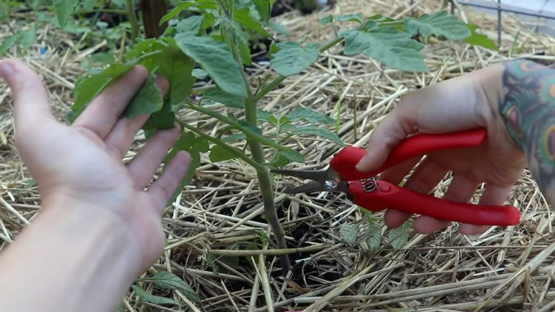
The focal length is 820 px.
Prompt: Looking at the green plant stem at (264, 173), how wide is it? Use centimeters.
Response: 0.8 cm

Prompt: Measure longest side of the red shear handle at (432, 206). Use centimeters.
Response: 13.6 cm

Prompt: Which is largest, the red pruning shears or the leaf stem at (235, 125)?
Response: The red pruning shears

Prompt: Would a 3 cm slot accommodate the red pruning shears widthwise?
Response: No

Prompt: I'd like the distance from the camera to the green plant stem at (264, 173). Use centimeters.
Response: 65.0 cm

